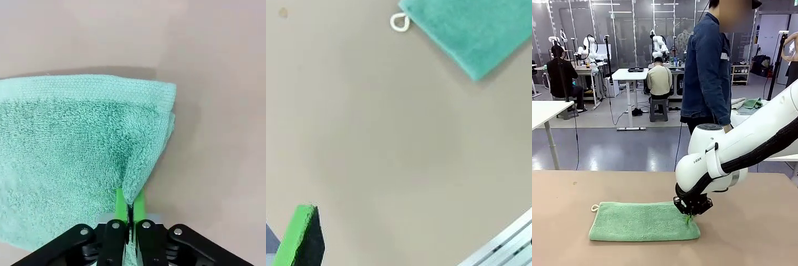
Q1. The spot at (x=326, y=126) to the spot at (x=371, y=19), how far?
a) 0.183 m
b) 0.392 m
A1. a

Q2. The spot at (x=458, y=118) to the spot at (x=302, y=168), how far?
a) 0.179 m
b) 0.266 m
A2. b

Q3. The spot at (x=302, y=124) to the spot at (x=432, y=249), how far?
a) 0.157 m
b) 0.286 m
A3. b

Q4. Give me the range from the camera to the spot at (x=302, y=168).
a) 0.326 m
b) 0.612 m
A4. b

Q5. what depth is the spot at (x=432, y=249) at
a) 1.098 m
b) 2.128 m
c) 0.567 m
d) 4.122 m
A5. c

